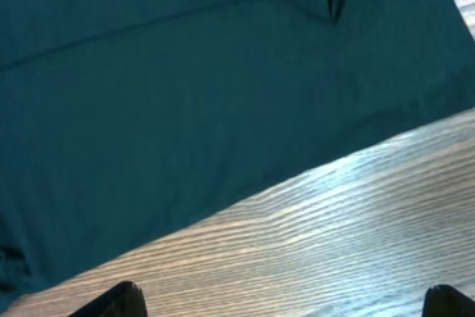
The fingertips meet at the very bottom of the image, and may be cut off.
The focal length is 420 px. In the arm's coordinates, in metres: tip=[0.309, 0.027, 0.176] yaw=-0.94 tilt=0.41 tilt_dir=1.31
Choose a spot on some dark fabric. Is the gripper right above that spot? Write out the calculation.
Dark fabric: at (130, 67)
Spot straight below the gripper: (359, 175)
Error right in the image ≈ -0.173 m
Error up in the image ≈ 0.074 m
Image right, in the arm's axes = (cos(yaw), sin(yaw)) = (cos(-0.94), sin(-0.94)) = (0.590, -0.808)
Image up, in the arm's axes = (-sin(yaw), cos(yaw)) = (0.808, 0.590)
Move = error right · image right + error up · image up = -0.173 · (0.590, -0.808) + 0.074 · (0.808, 0.590) = (-0.042, 0.183) m
Target = tip + move = (0.309, 0.027) + (-0.042, 0.183) = (0.267, 0.210) m
Distance to move = √((-0.042)² + 0.183²) = 0.188 m
Lined up (within 0.02 m)? 0.188 ≥ 0.02, so no
